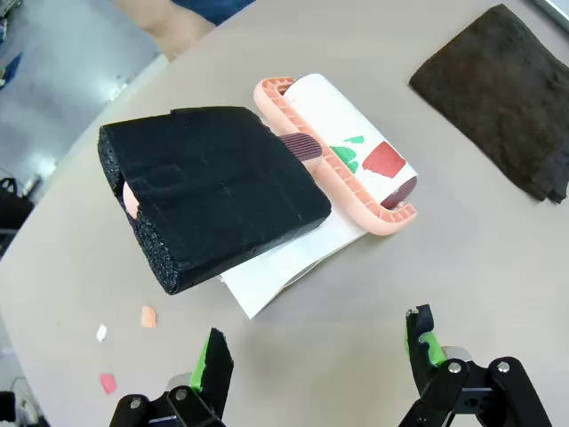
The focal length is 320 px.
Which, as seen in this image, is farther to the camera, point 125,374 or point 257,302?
point 125,374

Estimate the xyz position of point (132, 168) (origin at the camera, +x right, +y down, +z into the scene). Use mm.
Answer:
(-57, -19, 111)

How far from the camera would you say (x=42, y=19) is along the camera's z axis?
1055 mm

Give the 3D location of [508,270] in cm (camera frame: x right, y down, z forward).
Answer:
(17.7, 4.1, 20.9)

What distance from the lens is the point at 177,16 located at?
0.35 metres

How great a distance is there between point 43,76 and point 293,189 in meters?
1.96

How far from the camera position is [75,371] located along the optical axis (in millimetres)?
265

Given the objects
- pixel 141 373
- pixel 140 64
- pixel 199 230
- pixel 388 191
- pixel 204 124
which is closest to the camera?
pixel 199 230

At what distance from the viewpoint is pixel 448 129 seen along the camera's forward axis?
23.7 cm

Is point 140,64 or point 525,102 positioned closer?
point 525,102

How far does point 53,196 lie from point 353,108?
334 mm

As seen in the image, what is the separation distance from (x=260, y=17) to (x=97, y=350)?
1.244ft

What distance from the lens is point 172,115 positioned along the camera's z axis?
0.452ft

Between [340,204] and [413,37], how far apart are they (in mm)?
203

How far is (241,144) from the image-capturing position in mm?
148

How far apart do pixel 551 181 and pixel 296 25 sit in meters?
0.28

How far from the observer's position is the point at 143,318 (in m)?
0.26

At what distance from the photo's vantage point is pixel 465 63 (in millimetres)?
239

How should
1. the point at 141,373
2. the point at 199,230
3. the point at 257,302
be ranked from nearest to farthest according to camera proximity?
the point at 199,230 → the point at 257,302 → the point at 141,373

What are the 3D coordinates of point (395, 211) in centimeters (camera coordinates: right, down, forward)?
(6.7, -0.4, 18.6)

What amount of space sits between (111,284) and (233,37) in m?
0.27

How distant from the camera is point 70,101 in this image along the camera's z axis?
62.39 inches
